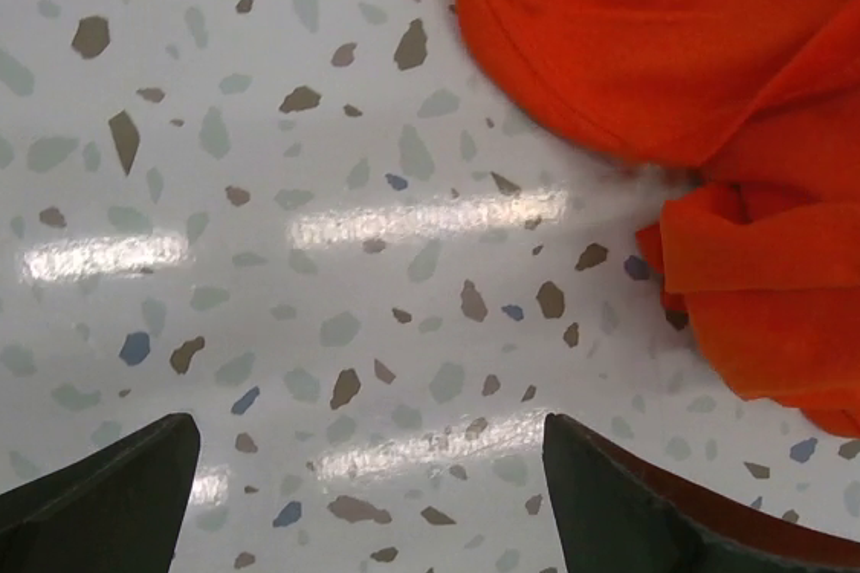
Aligning the TCP with the orange cloth at x=724, y=66 requires a shift to the right.
